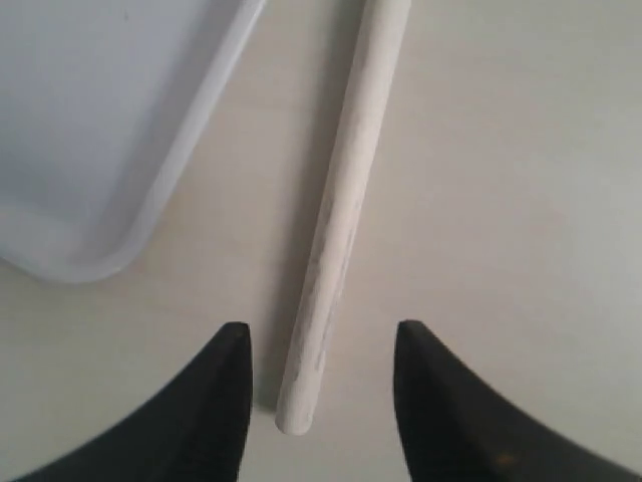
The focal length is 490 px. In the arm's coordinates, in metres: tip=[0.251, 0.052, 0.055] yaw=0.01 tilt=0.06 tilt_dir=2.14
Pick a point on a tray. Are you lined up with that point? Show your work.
Tray: pixel (112, 84)
Spot straight below the gripper: (327, 267)
Gap right in the picture ≈ -0.073 m
Gap up in the picture ≈ 0.061 m
Picture right, in the arm's axes = (cos(yaw), sin(yaw)) = (cos(0.01), sin(0.01)) = (1.000, 0.010)
Picture up, in the arm's axes = (-sin(yaw), cos(yaw)) = (-0.010, 1.000)
Move = gap right * picture right + gap up * picture up = -0.073 * (1.000, 0.010) + 0.061 * (-0.010, 1.000) = (-0.074, 0.060) m
Target = tip + move = (0.251, 0.052) + (-0.074, 0.060) = (0.177, 0.112) m
Length of the move = sqrt((-0.074)^2 + 0.060^2) = 0.095 m
Lined up (within 0.02 m)? 0.095 >= 0.02, so no
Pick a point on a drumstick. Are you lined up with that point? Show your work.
Drumstick: pixel (384, 19)
Spot straight below the gripper: (327, 267)
Gap right in the picture ≈ 0.016 m
Gap up in the picture ≈ 0.083 m
Picture right, in the arm's axes = (cos(yaw), sin(yaw)) = (cos(0.01), sin(0.01)) = (1.000, 0.010)
Picture up, in the arm's axes = (-sin(yaw), cos(yaw)) = (-0.010, 1.000)
Move = gap right * picture right + gap up * picture up = 0.016 * (1.000, 0.010) + 0.083 * (-0.010, 1.000) = (0.015, 0.083) m
Target = tip + move = (0.251, 0.052) + (0.015, 0.083) = (0.266, 0.135) m
Length of the move = sqrt(0.015^2 + 0.083^2) = 0.084 m
Lined up (within 0.02 m)? 0.084 >= 0.02, so no
